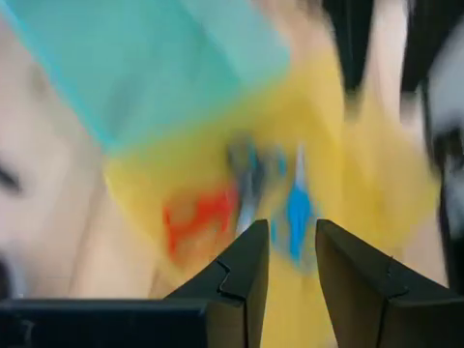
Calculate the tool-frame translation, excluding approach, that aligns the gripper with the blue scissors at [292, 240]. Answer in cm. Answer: The alignment correction needed for the blue scissors at [292, 240] in the gripper frame is 1.6 cm right and 11.0 cm down.
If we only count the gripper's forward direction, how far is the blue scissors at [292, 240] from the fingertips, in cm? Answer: The axial distance from the jaws to the blue scissors at [292, 240] is 17.5 cm.
